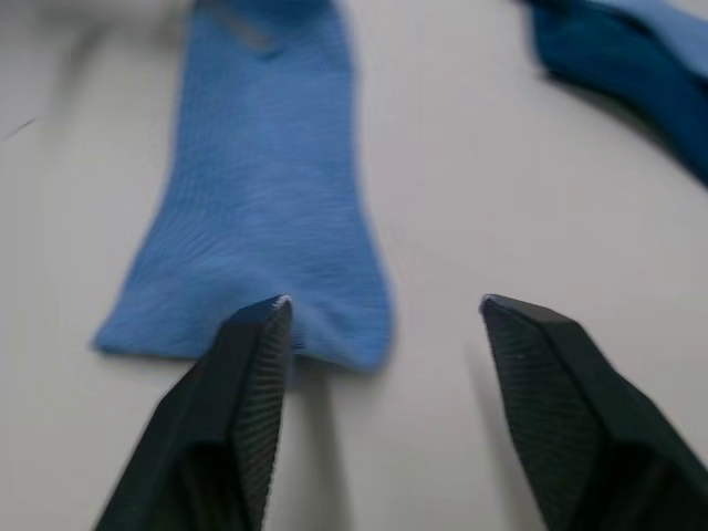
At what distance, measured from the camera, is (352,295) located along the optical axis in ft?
0.45

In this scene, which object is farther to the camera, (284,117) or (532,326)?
(284,117)

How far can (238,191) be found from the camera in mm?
157

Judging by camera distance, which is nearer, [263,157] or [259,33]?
[263,157]

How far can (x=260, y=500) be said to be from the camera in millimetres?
72

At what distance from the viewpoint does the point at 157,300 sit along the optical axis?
12.9cm

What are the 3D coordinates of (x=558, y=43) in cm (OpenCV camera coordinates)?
(11.1, -11.9, 22.7)

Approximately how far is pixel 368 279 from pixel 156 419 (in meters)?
0.09

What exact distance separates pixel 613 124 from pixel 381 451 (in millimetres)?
195

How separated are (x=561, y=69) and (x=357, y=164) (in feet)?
0.44

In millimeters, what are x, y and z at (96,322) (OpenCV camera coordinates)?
(-78, 18, 130)

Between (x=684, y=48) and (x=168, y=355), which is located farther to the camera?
(x=684, y=48)

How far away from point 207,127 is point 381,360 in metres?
0.12

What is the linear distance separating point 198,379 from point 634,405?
0.217ft

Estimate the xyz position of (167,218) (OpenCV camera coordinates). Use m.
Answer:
(-0.064, -0.016, 0.149)

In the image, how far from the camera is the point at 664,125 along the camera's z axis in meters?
0.21

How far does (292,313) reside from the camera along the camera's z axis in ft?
0.42

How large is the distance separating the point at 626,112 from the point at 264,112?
181mm

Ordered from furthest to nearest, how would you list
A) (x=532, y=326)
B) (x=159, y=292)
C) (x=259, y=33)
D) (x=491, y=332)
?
1. (x=259, y=33)
2. (x=159, y=292)
3. (x=491, y=332)
4. (x=532, y=326)

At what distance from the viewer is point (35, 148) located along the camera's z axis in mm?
170

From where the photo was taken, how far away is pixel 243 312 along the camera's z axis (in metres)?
0.10

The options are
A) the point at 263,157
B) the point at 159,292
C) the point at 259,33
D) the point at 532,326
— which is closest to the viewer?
the point at 532,326

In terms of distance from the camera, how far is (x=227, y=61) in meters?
0.19
